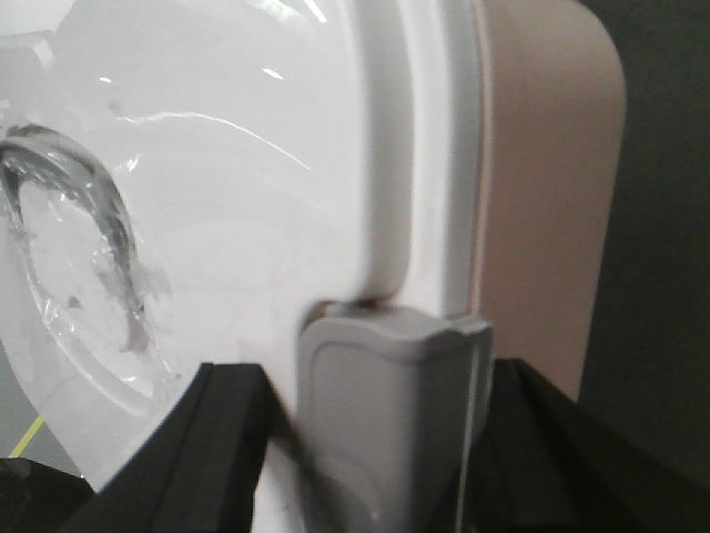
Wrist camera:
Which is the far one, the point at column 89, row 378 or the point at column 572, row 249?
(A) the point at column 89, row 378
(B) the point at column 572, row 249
A
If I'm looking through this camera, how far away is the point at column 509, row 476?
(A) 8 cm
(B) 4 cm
A
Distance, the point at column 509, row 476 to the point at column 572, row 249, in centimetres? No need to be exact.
5 cm
